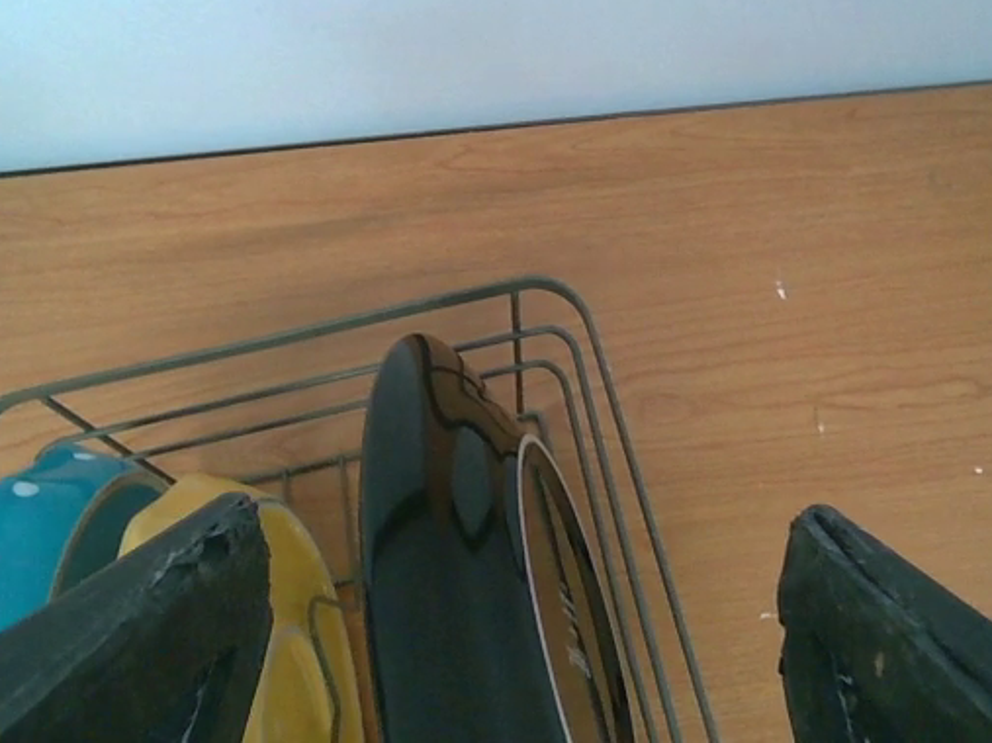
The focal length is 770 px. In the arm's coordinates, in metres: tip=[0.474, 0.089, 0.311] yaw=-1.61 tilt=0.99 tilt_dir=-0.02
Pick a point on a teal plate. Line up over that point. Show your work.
Teal plate: pixel (8, 558)
Spot straight below the gripper: (561, 647)
Gap right in the picture: about -0.153 m
Gap up in the picture: about 0.014 m
Picture right, in the arm's axes = (cos(yaw), sin(yaw)) = (cos(-1.61), sin(-1.61)) = (-0.039, -0.999)
Picture up, in the arm's axes = (-sin(yaw), cos(yaw)) = (0.999, -0.039)
Move = gap right * picture right + gap up * picture up = -0.153 * (-0.039, -0.999) + 0.014 * (0.999, -0.039) = (0.020, 0.152) m
New position = tip + move = (0.474, 0.089) + (0.020, 0.152) = (0.494, 0.241) m
Distance to move = sqrt(0.020^2 + 0.152^2) = 0.153 m
Already lined up (within 0.02 m)? 0.153 >= 0.02, so no
